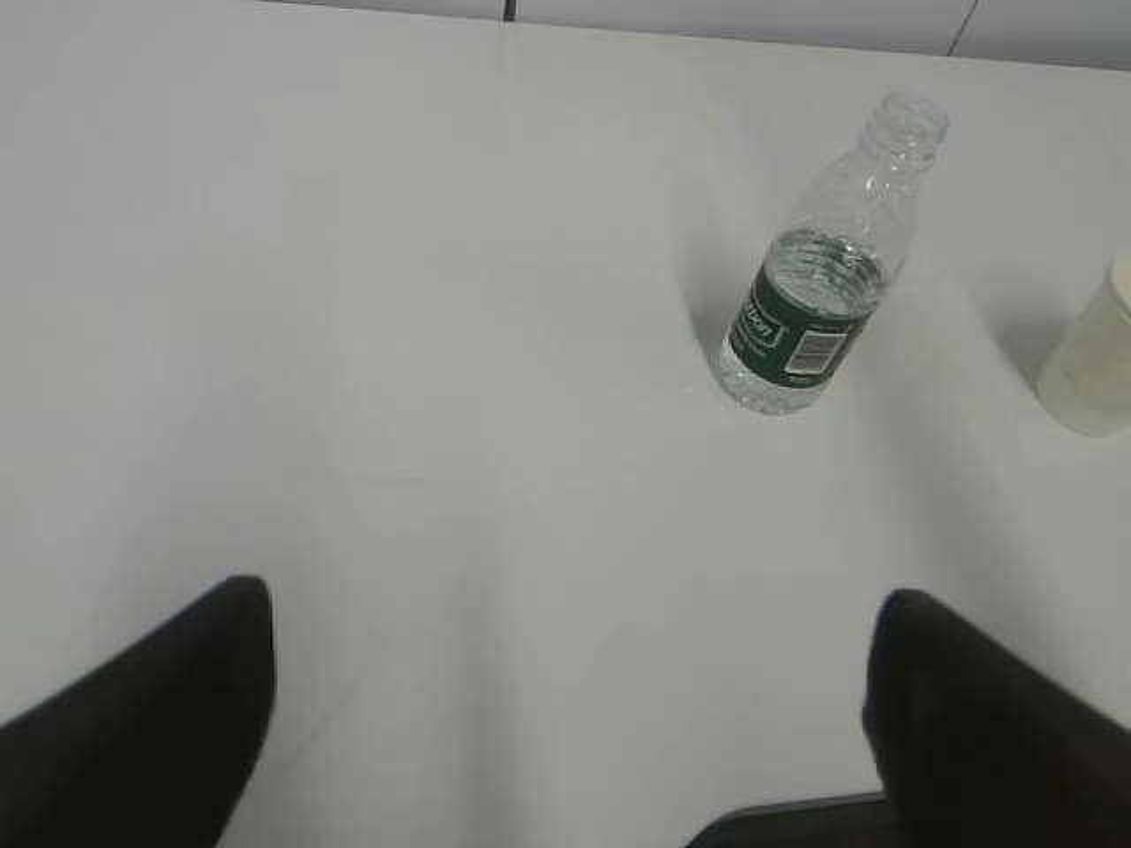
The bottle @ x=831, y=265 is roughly 5.1 centimeters across.
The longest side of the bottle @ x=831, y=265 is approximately 16.6 centimeters.
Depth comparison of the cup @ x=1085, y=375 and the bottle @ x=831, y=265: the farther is the cup.
